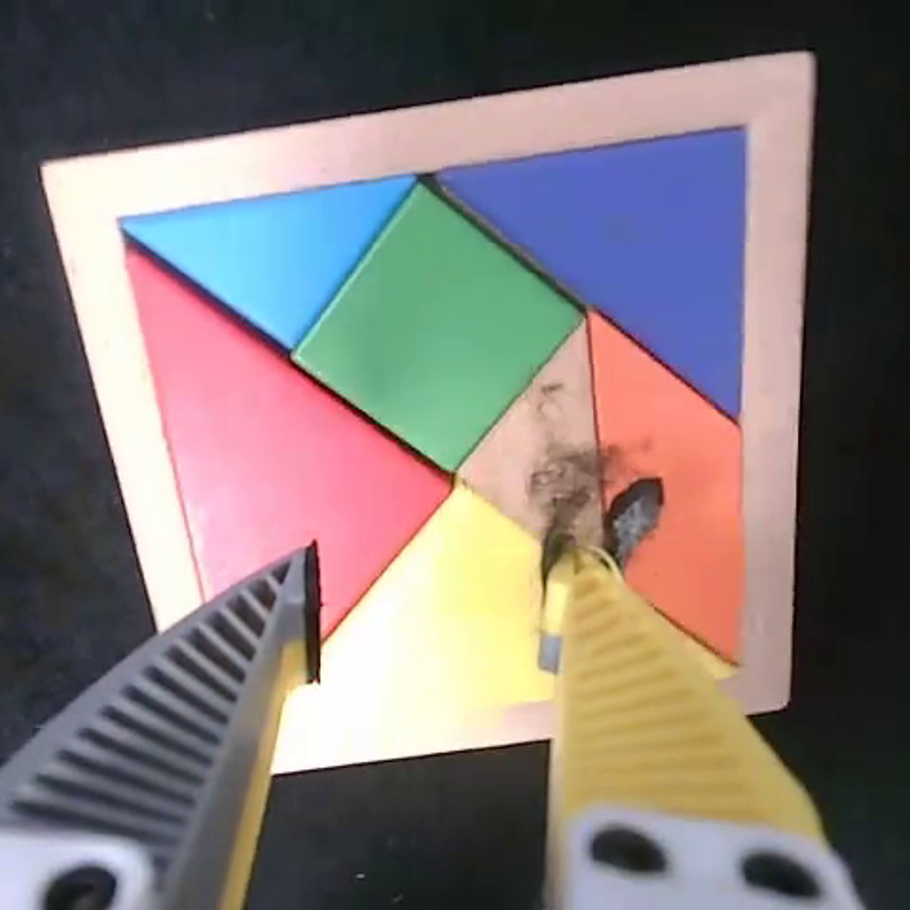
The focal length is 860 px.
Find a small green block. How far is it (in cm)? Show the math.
Location: (442, 327)
Edge pixels: (371, 416), (502, 248)
Size in the image = sqrt((502 - 371)^2 + (416 - 248)^2) = 213 px
True size ≈ 3.6 cm
Depth = focal length * true size / size in the image = 860 * 3.6 / 213 = 14.5 cm
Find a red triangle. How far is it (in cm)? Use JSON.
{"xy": [281, 469], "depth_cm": 15.6}
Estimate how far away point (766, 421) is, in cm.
15.1
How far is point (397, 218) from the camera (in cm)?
14.0
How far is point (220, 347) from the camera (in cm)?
14.8
